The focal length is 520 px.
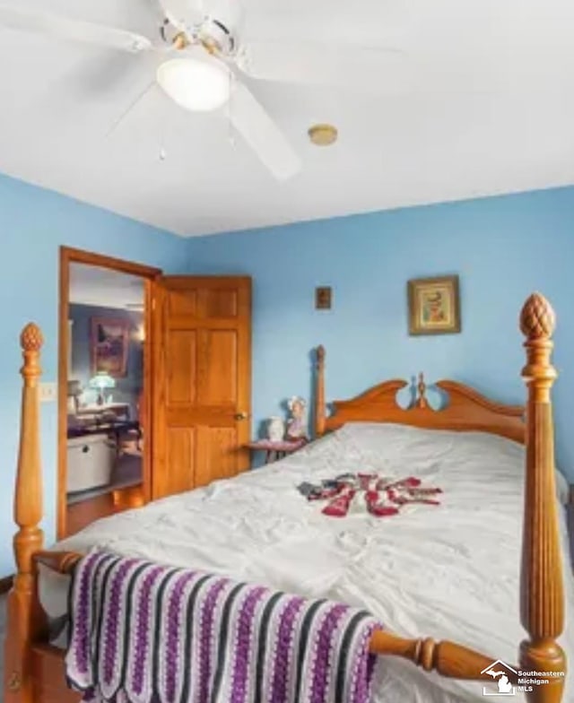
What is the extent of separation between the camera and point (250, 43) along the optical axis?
1525mm

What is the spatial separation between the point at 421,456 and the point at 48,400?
2.28 m

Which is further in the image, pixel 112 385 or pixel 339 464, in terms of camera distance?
pixel 112 385

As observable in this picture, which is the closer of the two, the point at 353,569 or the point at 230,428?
the point at 353,569

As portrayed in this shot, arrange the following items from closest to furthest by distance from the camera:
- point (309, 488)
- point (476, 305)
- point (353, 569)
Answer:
point (353, 569) → point (309, 488) → point (476, 305)

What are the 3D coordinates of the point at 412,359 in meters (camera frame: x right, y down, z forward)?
(0.85, 0.05, 3.53)

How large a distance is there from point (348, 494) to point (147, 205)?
2411 millimetres

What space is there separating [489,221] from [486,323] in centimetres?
66

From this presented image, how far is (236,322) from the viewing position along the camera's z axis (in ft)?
13.1

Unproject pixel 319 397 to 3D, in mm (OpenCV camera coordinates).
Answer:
(236, 333, 3768)

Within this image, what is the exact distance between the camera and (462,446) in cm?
297

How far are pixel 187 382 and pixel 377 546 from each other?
8.89 ft

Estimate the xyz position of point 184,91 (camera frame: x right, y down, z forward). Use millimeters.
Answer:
(-314, -795, 1599)

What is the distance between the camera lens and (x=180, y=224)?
4059 mm

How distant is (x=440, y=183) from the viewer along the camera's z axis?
10.3 feet

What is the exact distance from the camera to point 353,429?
11.2 ft

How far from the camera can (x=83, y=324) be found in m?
7.18

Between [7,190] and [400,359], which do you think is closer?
[7,190]

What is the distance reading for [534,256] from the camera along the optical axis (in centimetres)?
324

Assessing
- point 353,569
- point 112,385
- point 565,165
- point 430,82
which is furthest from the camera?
point 112,385

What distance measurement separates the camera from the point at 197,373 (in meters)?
4.07

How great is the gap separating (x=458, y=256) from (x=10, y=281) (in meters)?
2.78

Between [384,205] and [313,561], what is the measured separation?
2.71m
